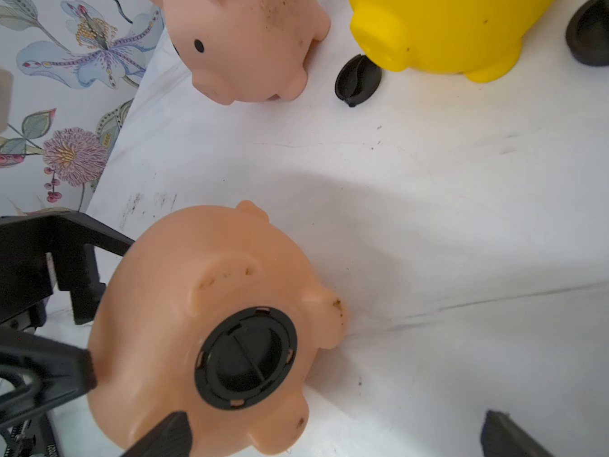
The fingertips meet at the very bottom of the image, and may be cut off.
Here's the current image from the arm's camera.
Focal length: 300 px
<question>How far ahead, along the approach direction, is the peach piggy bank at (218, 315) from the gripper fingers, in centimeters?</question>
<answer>The peach piggy bank at (218, 315): 2.5 centimeters.</answer>
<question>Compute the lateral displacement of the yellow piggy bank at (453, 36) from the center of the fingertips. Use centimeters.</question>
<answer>That's 4.9 centimeters to the right.</answer>
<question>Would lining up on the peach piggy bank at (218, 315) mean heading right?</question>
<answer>nope</answer>
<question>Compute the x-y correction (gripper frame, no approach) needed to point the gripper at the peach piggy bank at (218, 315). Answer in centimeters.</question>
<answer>You'd move 4.1 centimeters to the left and 2.4 centimeters up.</answer>
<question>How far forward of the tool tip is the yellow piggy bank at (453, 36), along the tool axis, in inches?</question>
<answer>3.5 inches from the fingertips.</answer>
